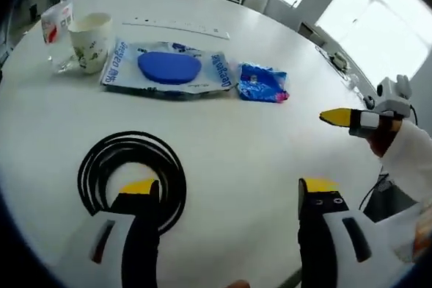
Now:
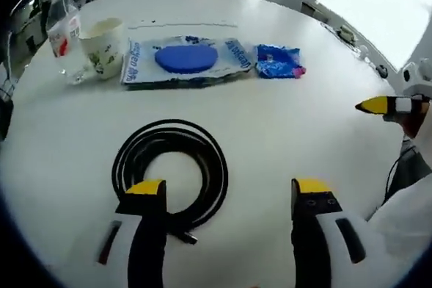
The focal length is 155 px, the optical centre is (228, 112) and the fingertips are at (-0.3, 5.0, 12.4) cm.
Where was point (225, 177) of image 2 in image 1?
[184, 192]
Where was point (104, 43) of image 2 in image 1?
[90, 39]
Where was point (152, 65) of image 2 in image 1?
[134, 69]
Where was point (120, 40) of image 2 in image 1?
[107, 37]
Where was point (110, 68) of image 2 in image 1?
[93, 64]
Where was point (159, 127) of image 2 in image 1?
[127, 137]
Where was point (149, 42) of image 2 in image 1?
[136, 43]
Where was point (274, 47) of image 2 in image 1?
[260, 68]
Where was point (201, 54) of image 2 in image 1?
[184, 65]
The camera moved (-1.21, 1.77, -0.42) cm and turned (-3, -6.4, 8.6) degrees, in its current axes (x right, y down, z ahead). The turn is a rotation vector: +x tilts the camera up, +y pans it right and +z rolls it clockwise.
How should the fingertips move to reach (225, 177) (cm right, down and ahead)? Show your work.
Match in image 1: (184, 192)
Lens distortion: too large to triangulate
Depth by eye ~ 14.8 cm
Right of the camera ~ -0.3 cm
Down from the camera ~ 6.5 cm
From the fingertips = (right, down, depth) - fingertips = (-0.3, 6.5, 14.8) - (-0.3, 5.0, 12.4) = (0.0, 1.5, 2.4) cm
Between the fingers? no
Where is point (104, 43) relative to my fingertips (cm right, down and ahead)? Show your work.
Match in image 1: (90, 39)
Lens distortion: too large to triangulate
Depth by eye ~ 13.9 cm
Right of the camera ~ -16.3 cm
Down from the camera ~ -9.1 cm
From the fingertips = (right, down, depth) - fingertips = (-16.3, -9.1, 13.9) - (-0.3, 5.0, 12.4) = (-16.0, -14.1, 1.5) cm
Between the fingers? no
